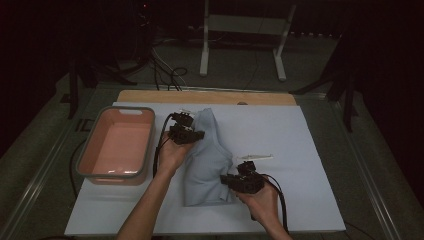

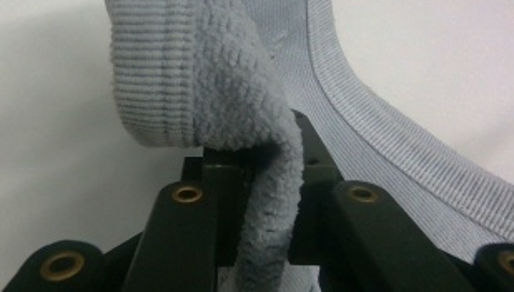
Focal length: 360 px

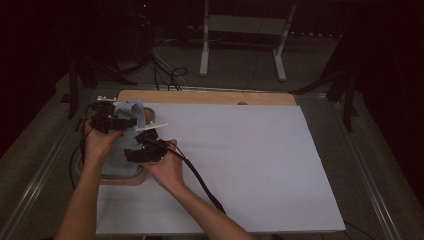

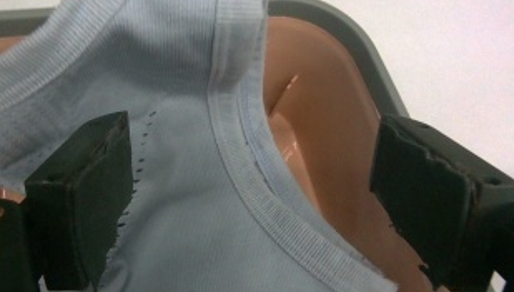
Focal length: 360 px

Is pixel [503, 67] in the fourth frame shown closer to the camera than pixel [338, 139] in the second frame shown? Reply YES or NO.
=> NO
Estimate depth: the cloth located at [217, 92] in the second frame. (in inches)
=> 3.0
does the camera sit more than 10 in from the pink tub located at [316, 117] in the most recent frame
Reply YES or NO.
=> NO
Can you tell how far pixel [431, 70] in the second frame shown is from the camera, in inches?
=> 12.1
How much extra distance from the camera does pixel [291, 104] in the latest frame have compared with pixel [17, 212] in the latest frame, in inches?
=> 6.4
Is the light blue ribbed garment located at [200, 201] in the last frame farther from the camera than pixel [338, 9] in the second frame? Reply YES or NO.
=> NO
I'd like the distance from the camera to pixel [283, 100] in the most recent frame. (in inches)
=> 8.8
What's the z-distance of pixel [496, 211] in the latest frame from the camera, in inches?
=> 2.9
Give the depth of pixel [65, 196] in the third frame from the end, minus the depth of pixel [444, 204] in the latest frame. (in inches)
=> 3.6
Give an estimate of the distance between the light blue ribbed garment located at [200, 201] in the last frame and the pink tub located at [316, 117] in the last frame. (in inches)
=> 3.7
